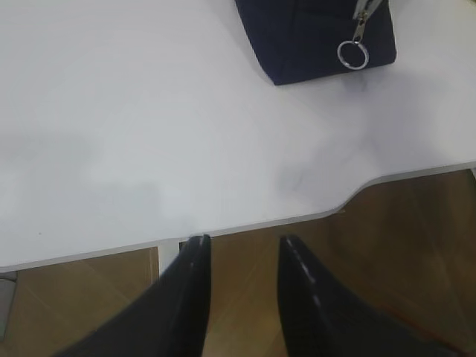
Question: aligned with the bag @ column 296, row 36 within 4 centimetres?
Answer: No

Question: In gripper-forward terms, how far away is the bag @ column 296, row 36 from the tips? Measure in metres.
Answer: About 0.267 metres

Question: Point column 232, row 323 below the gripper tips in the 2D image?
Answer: Yes

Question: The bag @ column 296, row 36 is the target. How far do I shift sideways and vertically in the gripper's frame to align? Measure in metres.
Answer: 0.050 metres to the right, 0.066 metres up

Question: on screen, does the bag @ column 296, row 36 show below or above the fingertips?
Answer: Above

